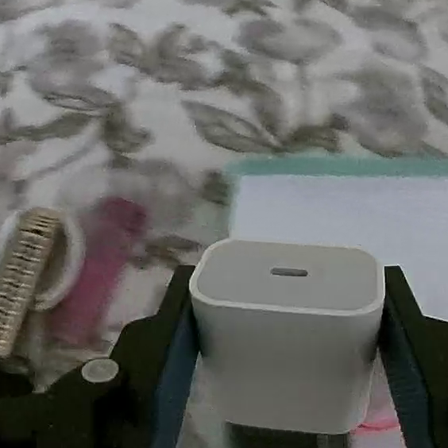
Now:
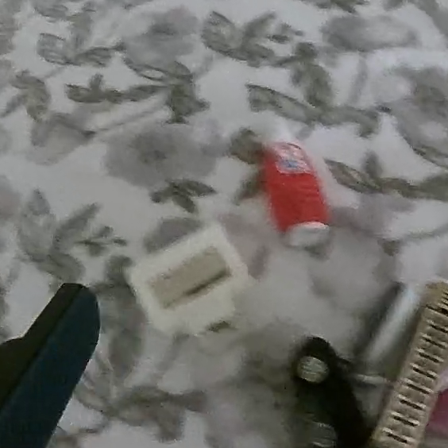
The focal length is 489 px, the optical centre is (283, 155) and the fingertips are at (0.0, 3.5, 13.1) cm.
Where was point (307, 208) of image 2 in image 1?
out of view
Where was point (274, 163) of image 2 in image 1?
out of view
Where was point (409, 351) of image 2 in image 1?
[3, 268]
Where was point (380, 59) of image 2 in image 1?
[26, 23]
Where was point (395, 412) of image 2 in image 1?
out of view
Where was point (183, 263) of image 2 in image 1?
out of view
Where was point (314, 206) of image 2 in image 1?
out of view
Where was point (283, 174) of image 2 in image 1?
out of view
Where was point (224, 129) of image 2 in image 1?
out of view
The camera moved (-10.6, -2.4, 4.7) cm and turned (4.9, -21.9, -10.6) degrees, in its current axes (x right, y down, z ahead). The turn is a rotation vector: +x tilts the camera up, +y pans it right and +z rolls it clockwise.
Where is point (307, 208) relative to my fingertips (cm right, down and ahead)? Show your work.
Match in image 1: out of view, so can't triangulate
Depth ≈ 24.2 cm
Right of the camera = (x − centre x) × depth ÷ focal length = (307 − 283) × 24.2 ÷ 489 = 1.2 cm
Down from the camera = (y − centre y) × depth ÷ focal length = (208 − 155) × 24.2 ÷ 489 = 2.6 cm
From the fingertips = (right, down, depth) − fingertips = (1.2, 2.6, 24.2) − (0.0, 3.5, 13.1) = (1.2, -0.9, 11.1) cm
Between the fingers? no
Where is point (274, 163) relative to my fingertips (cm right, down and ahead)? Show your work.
Match in image 1: out of view, so can't triangulate
Depth ≈ 26.1 cm
Right of the camera = (x − centre x) × depth ÷ focal length = (274 − 283) × 26.1 ÷ 489 = -0.5 cm
Down from the camera = (y − centre y) × depth ÷ focal length = (163 − 155) × 26.1 ÷ 489 = 0.4 cm
From the fingertips = (right, down, depth) − fingertips = (-0.5, 0.4, 26.1) − (0.0, 3.5, 13.1) = (-0.5, -3.1, 13.0) cm
Between the fingers? no
